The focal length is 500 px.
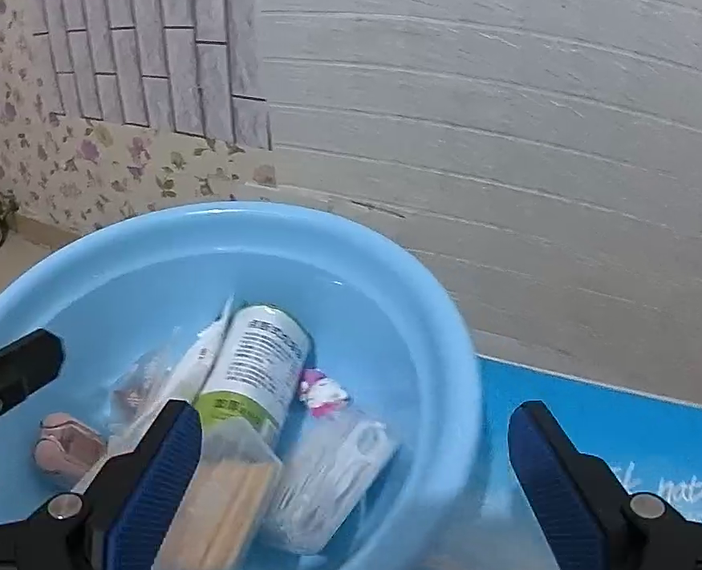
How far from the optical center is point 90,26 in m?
0.79

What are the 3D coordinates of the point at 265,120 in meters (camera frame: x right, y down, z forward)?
(-0.144, -0.275, 0.784)

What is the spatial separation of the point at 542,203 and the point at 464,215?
0.13 m

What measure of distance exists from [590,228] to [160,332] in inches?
23.94

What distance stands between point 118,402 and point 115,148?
0.90m

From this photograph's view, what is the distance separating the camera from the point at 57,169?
1.13 meters

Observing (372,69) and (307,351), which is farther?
(372,69)

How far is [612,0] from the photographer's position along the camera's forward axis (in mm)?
458

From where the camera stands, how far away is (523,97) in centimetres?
59.0

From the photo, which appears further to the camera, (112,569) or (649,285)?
(649,285)

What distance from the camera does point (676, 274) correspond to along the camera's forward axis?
25.15 inches

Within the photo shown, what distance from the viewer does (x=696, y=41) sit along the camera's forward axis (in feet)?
1.43

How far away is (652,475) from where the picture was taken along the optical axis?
24.1cm

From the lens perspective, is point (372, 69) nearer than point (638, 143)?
No

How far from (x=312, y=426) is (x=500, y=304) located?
2.072 ft

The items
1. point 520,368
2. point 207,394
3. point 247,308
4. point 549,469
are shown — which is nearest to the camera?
point 549,469

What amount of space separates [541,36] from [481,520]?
55.4 centimetres

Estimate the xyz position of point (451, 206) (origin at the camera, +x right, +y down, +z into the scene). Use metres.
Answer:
(0.155, -0.121, 0.742)

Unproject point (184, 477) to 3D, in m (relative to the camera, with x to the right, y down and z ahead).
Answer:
(-0.038, 0.044, 0.102)

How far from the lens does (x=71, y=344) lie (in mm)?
260

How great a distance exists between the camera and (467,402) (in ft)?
0.58

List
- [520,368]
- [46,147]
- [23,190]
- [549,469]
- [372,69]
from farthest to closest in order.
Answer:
[23,190] > [46,147] > [372,69] > [520,368] > [549,469]

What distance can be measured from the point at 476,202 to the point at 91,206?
38.59 inches
